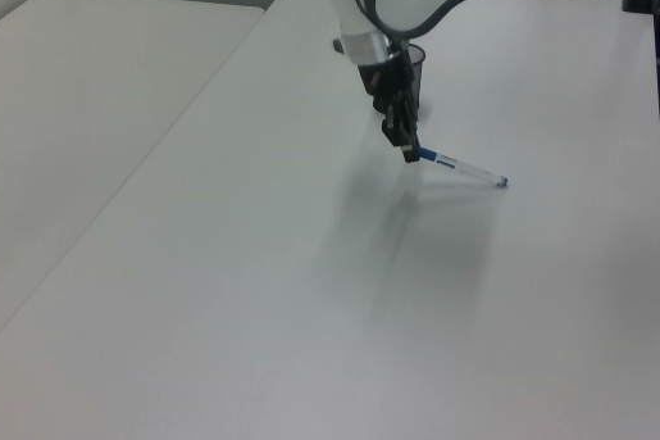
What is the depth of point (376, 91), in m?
1.110
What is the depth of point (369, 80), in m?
1.105
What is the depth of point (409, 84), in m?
1.104
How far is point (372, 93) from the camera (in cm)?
111.7
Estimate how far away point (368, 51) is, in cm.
107.0
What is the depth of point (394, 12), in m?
0.930
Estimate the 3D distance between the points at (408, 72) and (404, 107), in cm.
5.4
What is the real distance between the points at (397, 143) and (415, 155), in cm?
4.8
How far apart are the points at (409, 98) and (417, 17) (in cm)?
23.3
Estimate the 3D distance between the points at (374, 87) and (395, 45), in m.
0.073
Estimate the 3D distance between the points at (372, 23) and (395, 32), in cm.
9.6
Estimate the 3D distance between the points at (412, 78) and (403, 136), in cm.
8.2
